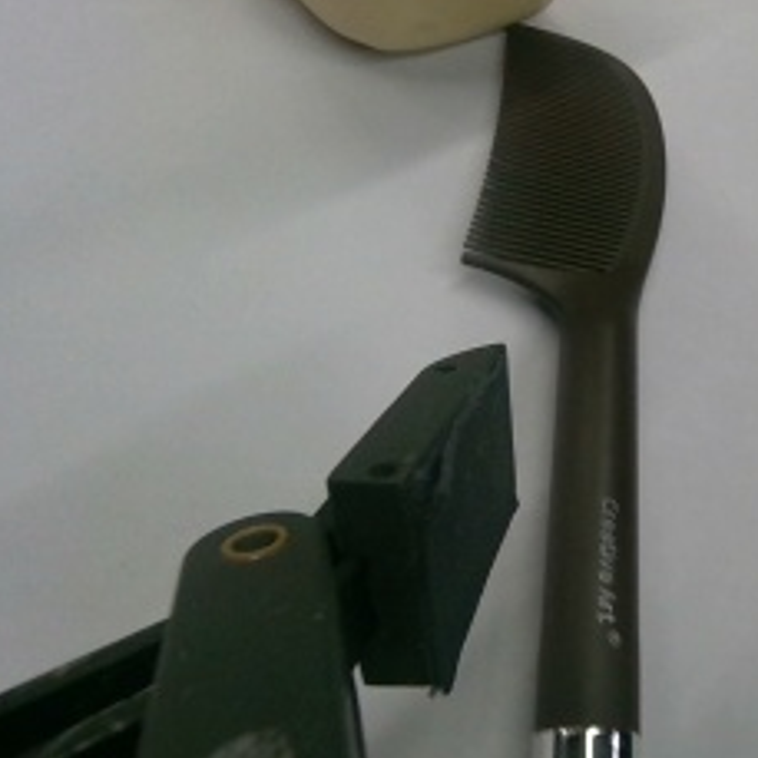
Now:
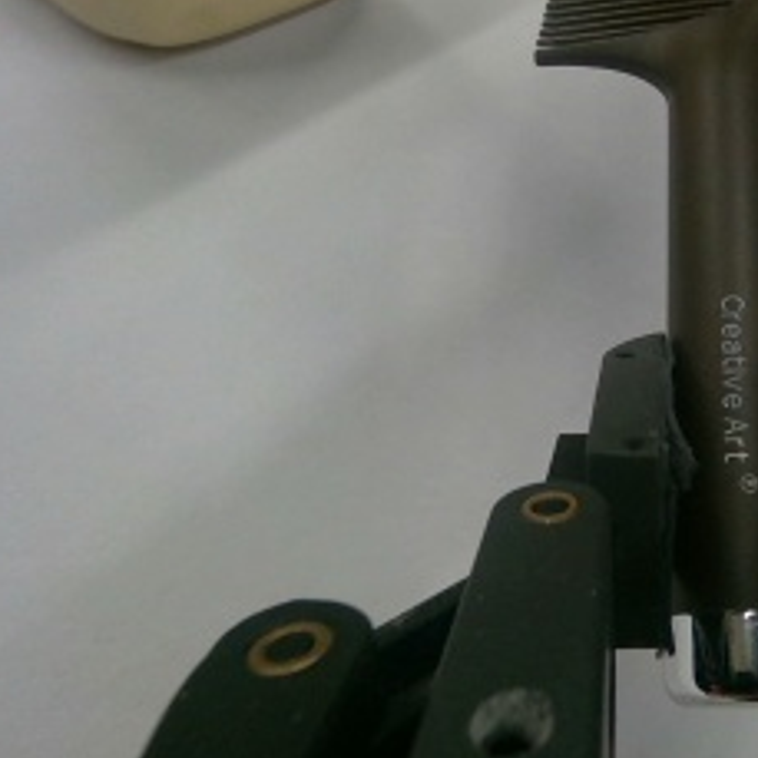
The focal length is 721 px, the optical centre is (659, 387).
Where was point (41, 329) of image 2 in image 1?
[280, 282]
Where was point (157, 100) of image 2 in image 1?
[371, 96]
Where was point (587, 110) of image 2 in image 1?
[721, 147]
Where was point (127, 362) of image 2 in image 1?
[347, 319]
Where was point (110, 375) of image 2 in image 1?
[335, 329]
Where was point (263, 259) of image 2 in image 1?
[456, 244]
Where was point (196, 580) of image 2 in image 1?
hidden
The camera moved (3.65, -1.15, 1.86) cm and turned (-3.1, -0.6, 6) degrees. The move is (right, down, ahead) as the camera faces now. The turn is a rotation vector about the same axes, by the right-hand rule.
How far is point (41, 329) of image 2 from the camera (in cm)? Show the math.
Same point in image 1: (280, 282)
Lens distortion: too large to triangulate
Estimated depth: about 14.0 cm
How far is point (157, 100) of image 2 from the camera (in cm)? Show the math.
Same point in image 1: (371, 96)
Lens distortion: small
Corrected for the turn = (371, 96) rotated by (3.1, 0.6, -6) degrees = (342, 83)
Parallax in x = 342 - 157 = 185 px
Pixels from centre = 342 - 659 = -317 px
Depth = (focal length * move right - pixels from centre * move ahead) / parallax = (721 * 3.65 - (-317) * 1.86) / 185 = (2631.65 - (-589.62)) / 185 = 3221.27 / 185 = 17.4 cm
